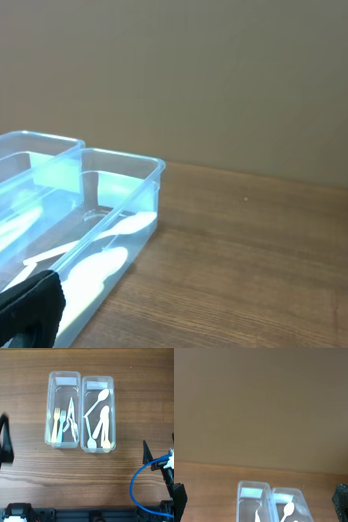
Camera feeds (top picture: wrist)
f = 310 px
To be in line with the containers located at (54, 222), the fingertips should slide 22.4 centimetres left.
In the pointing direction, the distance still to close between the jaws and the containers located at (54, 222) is 29.2 centimetres.
